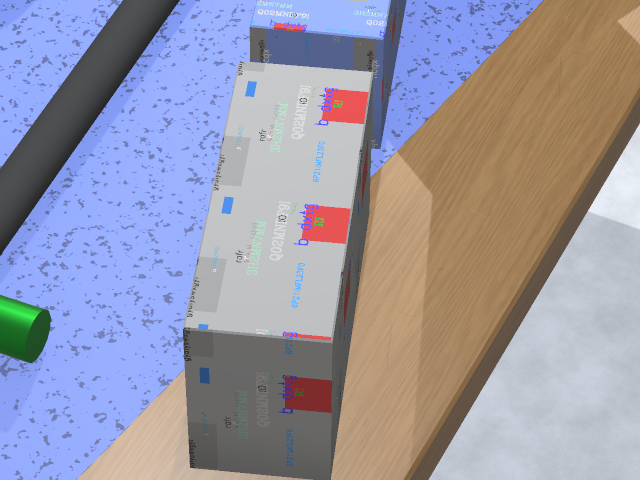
[request] How far is the point at (561,417) from me, looking through this camera? Roughly is fine. Tell me briefly.
[reply] About 194 cm from the camera.
[request] Which sits closer to the camera, the point at (281,15) or the point at (264,303), in this frame? Tell me briefly.
[reply] Should be the point at (264,303).
[request] Along the viewing direction, how far away is the point at (337,198)? Roughly is fine. Tell me briefly.
[reply] Roughly 111 cm.
[request] Give me the depth of the box located at (279,272). Roughly is fine. Tell me briefly.
[reply] The camera is 108 cm from the box located at (279,272).
[request] Determine whether the point at (117,63) is positioned at a distance of less than 90 cm from the camera.
[reply] No
[request] If I drew a straight line from the point at (252,327) to the box located at (279,272), how long would it be? Roughly is fine. Tell me briefly.
[reply] Roughly 3 cm in a straight line.
